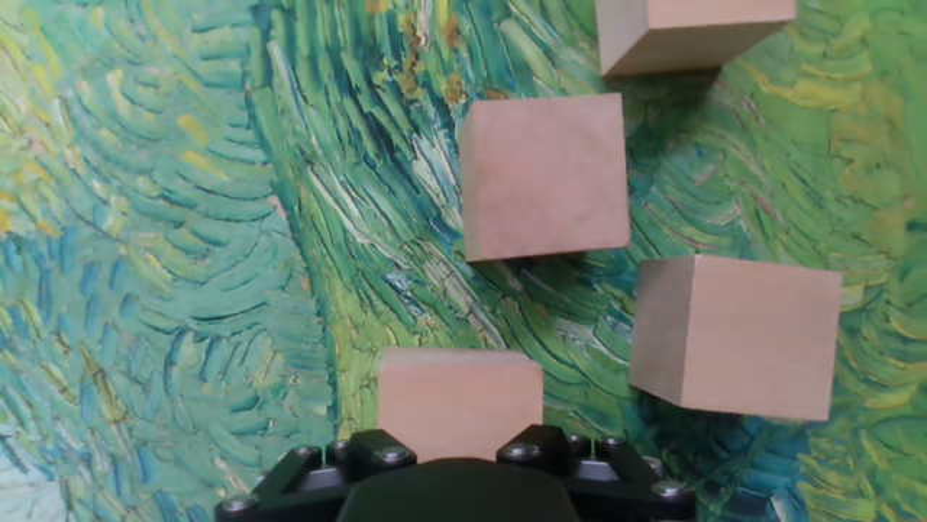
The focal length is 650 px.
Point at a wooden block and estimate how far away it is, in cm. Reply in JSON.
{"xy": [661, 35], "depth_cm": 25.7}
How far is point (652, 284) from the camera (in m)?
0.290
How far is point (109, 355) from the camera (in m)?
0.281
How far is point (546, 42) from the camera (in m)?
0.305
